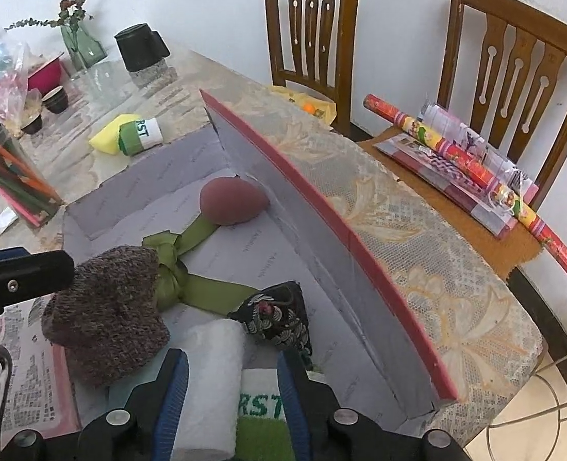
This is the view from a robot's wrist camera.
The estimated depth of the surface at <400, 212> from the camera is 10 inches.
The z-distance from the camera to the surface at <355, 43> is 41 inches.
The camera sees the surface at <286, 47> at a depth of 40 inches.
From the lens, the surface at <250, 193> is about 10 inches away.
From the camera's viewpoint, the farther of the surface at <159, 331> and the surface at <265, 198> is the surface at <265, 198>.
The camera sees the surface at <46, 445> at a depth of 2 inches.
